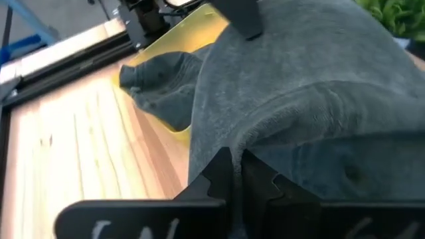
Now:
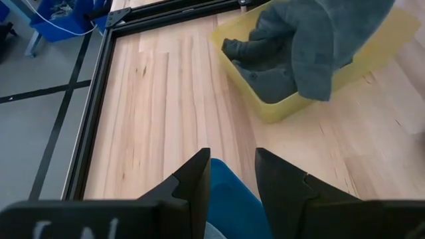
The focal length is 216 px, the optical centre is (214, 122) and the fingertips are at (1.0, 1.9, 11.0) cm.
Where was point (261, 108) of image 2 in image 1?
[176, 137]
